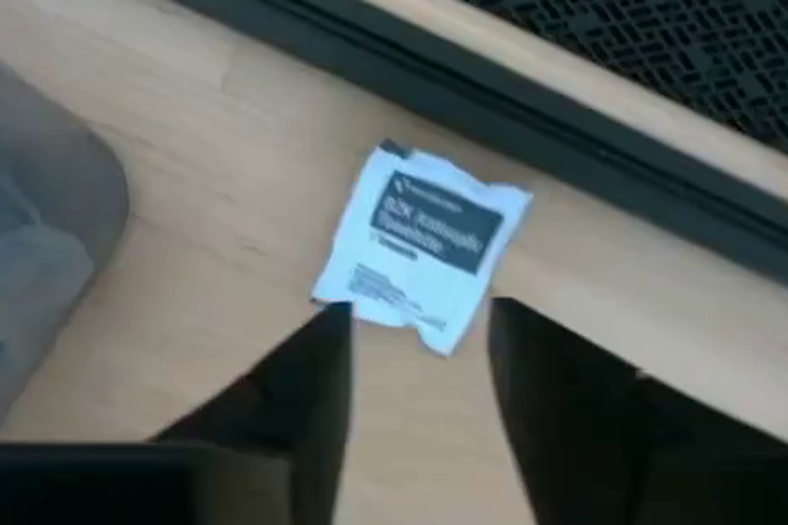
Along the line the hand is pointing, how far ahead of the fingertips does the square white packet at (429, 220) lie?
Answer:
The square white packet at (429, 220): 6.9 centimeters.
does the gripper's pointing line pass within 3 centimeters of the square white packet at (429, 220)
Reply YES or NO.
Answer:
YES
